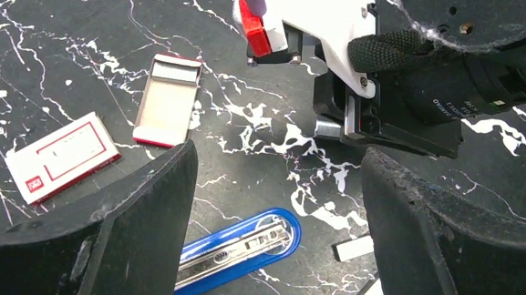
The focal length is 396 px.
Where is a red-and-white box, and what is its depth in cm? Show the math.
Position in the image: (62, 157)
Endpoints: (50, 133), (74, 182)
Size in the image = √((74 − 50)² + (182 − 133)²) = 55 px
Real size ≈ 4.0 cm
Distance from the camera = focal length × real size / size in the image = 396 × 4.0 / 55 = 28.8 cm
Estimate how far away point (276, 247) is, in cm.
28.7
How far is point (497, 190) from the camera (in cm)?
33.4
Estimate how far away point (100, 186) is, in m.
0.292
